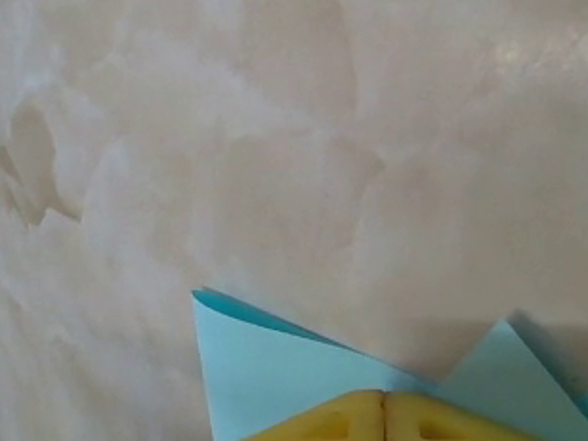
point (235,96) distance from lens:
104 millimetres
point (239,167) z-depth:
108 millimetres
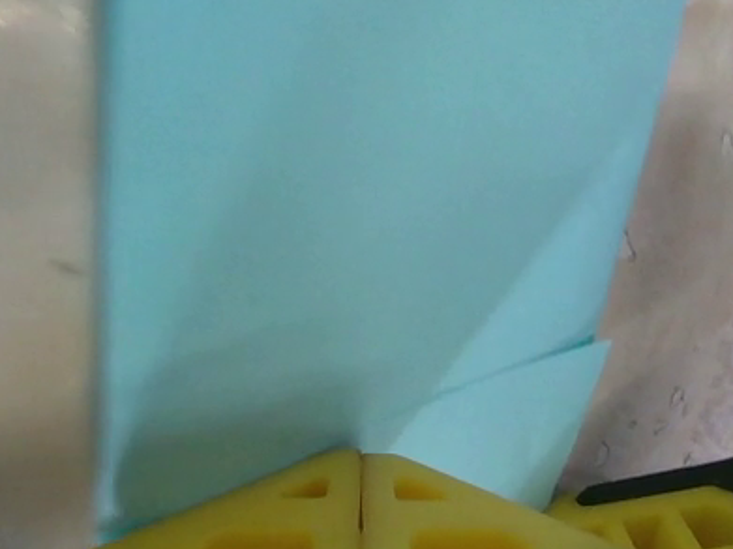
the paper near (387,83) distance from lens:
78 millimetres
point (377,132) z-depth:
79 millimetres
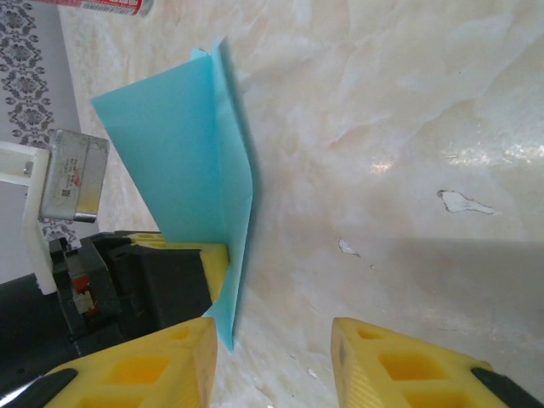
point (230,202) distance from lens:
208 millimetres
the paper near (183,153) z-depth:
195 millimetres
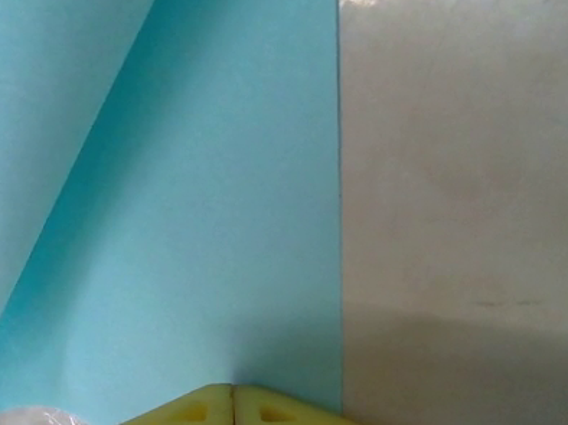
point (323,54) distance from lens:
64 millimetres
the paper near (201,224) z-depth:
84 millimetres
